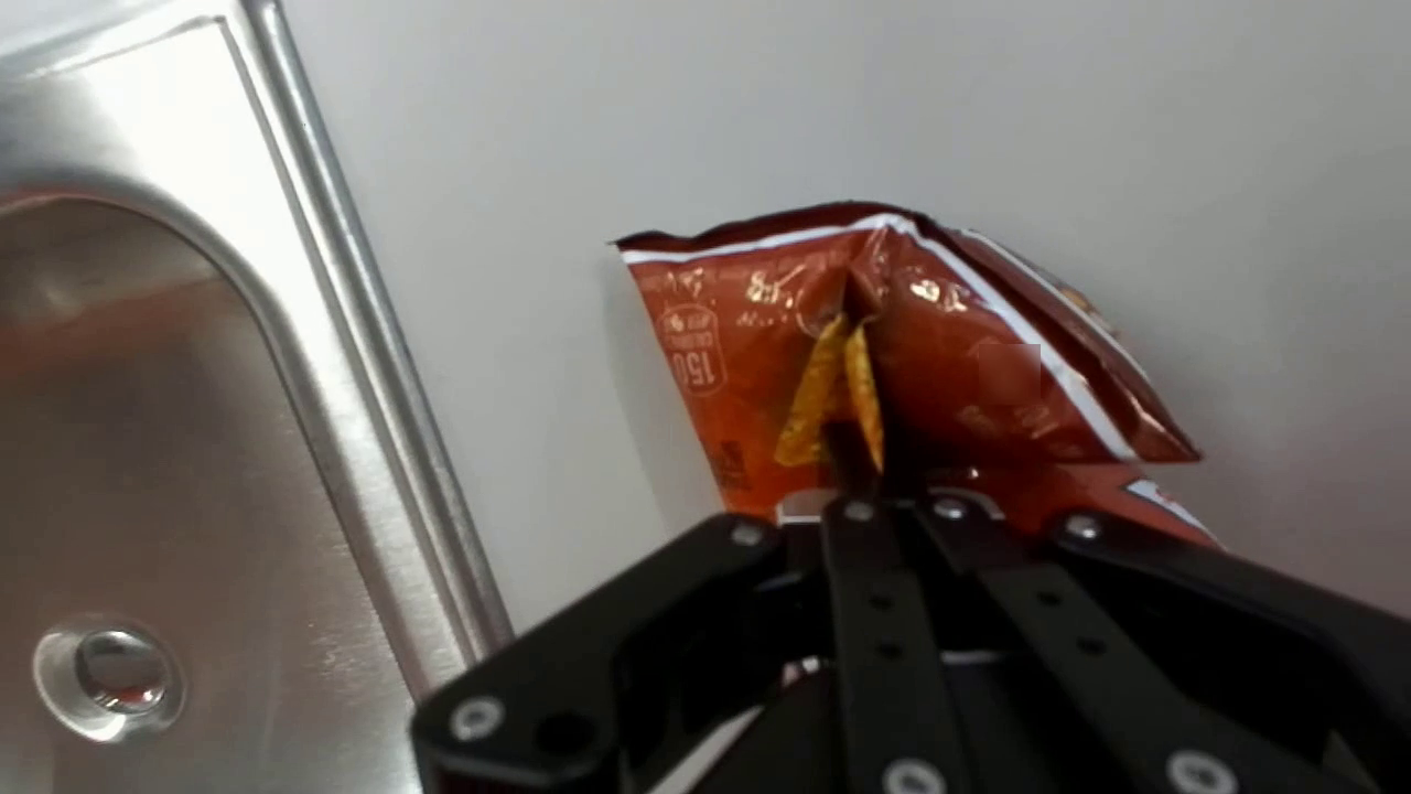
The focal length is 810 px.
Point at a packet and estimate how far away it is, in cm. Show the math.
Position in the image: (854, 312)
Edges: (888, 205), (923, 467)
Size in pixels = √((923 - 888)² + (467 - 205)²) = 264 px
Actual size ≈ 4.9 cm
Distance = focal length · actual size / size in pixels = 810 · 4.9 / 264 = 15.0 cm
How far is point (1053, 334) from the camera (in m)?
0.14
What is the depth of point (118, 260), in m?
0.20
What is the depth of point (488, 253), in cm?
19.3
